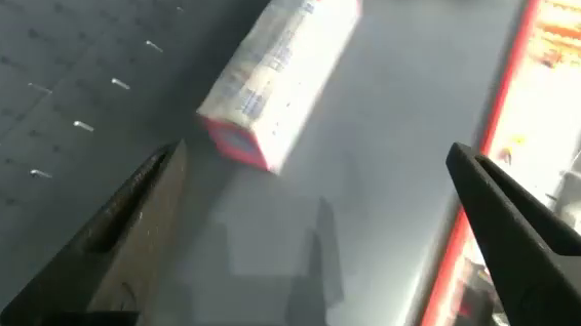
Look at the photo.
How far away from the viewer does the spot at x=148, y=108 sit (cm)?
The depth is 27.1 cm.

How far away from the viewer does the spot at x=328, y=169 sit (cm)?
The depth is 24.7 cm.

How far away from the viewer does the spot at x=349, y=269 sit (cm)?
The depth is 21.6 cm.

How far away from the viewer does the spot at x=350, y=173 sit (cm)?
The depth is 24.5 cm.

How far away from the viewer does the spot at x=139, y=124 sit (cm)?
The depth is 26.3 cm.

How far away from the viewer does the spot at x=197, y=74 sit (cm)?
The depth is 29.0 cm.

